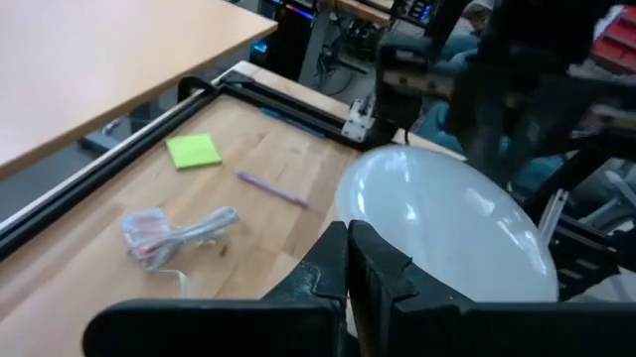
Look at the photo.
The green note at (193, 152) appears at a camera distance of 55.3cm.
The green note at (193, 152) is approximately 7.3cm in width.
